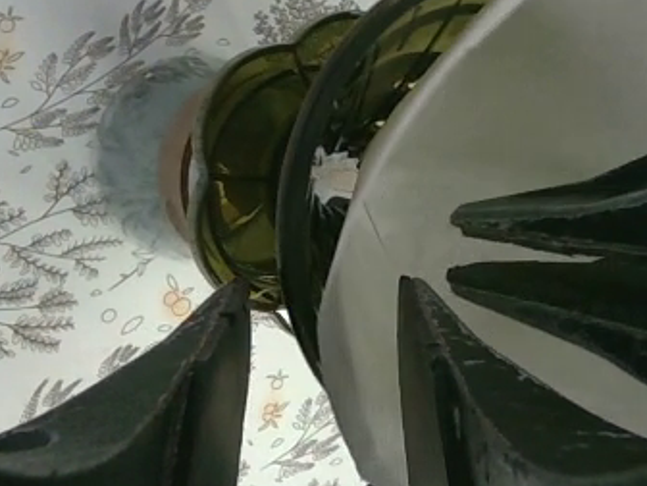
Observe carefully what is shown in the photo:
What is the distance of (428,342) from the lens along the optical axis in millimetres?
111

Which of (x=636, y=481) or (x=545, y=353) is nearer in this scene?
(x=636, y=481)

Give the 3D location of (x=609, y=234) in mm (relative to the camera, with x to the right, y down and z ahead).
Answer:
(47, -1, 123)

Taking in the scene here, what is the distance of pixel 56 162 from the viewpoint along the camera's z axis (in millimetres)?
311

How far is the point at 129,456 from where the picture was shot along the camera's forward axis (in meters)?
0.068

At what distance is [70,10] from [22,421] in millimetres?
172

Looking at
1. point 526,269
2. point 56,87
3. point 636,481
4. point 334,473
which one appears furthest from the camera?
point 334,473

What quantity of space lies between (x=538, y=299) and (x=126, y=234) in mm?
227

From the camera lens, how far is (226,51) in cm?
33.4

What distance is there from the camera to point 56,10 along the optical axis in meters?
0.301

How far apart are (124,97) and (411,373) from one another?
23.2 centimetres

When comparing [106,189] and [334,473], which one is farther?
[334,473]

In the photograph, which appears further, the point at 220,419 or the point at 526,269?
the point at 526,269

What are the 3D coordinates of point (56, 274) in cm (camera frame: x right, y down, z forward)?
(-11.2, 1.3, 31.9)

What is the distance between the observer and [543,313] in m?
0.138

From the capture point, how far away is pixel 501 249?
0.172m

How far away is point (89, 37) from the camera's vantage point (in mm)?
308

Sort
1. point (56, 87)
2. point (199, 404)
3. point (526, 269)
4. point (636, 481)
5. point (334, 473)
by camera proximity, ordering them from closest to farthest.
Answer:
point (636, 481), point (199, 404), point (526, 269), point (56, 87), point (334, 473)

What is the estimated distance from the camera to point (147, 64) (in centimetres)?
32.0

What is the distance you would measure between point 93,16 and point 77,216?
84 mm

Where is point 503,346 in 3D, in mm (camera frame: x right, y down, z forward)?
(40, 23, 168)

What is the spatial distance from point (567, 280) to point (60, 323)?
0.239m

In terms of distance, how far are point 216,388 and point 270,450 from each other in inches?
11.18
